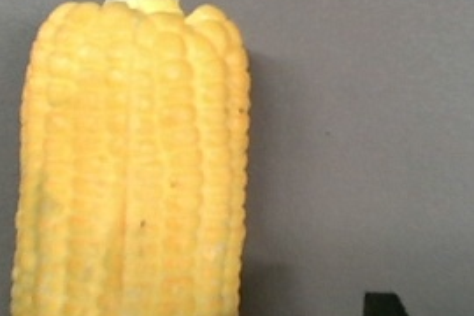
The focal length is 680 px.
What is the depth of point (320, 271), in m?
0.179
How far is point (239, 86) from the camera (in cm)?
14.7
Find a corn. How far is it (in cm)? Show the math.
Position in the image: (134, 114)
Opposite edges: (18, 233), (240, 245)
Apparent size = √((240 − 18)² + (245 − 233)²) = 222 px
True size ≈ 4.7 cm
Depth = focal length × true size ÷ apparent size = 680 × 4.7 ÷ 222 = 14.4 cm
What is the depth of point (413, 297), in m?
0.179
